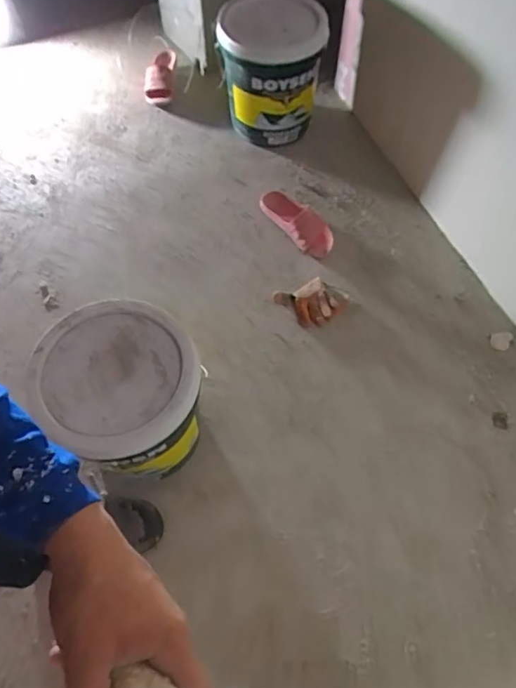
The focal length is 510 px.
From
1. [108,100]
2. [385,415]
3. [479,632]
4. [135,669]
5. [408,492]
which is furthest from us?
[108,100]

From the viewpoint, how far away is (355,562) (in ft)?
3.470

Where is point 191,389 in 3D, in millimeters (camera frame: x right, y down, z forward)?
(-118, 82, 900)

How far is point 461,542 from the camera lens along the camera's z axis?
107.7 cm

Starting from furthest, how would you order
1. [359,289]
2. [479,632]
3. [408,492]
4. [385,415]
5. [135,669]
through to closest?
1. [359,289]
2. [385,415]
3. [408,492]
4. [479,632]
5. [135,669]

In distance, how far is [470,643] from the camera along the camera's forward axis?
984mm

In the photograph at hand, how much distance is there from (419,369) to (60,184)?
1195mm

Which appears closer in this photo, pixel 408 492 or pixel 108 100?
pixel 408 492

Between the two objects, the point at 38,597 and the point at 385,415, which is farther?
the point at 385,415

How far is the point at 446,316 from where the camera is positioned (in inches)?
53.98

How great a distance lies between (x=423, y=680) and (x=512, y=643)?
0.653ft

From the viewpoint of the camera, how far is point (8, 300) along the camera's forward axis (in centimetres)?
138.2

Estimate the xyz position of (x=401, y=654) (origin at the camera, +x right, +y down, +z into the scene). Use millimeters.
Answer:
(283, 613, 972)

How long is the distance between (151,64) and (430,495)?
62.95 inches

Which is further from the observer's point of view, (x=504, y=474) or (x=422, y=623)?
(x=504, y=474)

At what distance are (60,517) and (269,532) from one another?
863mm

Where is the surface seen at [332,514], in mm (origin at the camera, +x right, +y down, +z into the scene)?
(168, 384, 1128)

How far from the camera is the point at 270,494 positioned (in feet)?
3.789

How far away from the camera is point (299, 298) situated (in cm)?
137.7

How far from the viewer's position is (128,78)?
5.641 feet

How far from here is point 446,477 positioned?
1.168m

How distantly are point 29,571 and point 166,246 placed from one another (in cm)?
91.9

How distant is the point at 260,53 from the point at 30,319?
0.961 m
